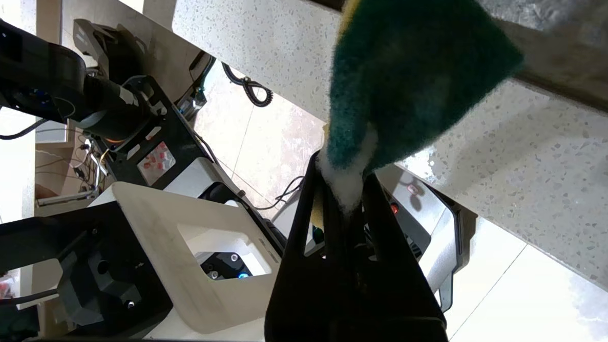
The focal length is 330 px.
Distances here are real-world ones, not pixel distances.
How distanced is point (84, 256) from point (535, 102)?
0.33 metres

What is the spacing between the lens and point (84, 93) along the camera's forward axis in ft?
1.48

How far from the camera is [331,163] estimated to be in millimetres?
92

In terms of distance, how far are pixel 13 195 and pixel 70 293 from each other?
4.423ft

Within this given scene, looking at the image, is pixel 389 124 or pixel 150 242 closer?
pixel 389 124

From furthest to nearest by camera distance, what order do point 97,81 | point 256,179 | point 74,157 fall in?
point 74,157 > point 256,179 > point 97,81

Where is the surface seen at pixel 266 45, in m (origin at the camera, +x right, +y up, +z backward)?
(-0.043, 0.142, -0.375)

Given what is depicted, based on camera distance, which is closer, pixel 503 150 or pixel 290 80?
pixel 503 150

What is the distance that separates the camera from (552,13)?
382 millimetres

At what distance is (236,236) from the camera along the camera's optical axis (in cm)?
41.1

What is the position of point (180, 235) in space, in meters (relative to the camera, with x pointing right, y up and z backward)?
(-0.106, -0.055, -0.281)

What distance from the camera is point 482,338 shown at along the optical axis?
3.556ft

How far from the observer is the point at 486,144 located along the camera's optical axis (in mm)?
251

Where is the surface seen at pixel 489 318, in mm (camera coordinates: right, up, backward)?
(615, -489, -1071)

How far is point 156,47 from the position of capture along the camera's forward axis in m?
1.99

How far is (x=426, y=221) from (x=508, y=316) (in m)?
0.43

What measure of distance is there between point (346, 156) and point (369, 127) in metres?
0.01

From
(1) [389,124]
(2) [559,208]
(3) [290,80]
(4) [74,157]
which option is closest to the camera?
(1) [389,124]

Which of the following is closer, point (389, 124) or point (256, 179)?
point (389, 124)

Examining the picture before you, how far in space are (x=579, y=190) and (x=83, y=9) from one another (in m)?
3.18

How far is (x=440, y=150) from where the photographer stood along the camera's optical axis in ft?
0.89

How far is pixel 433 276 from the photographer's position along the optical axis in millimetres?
995

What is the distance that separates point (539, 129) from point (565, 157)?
25 millimetres
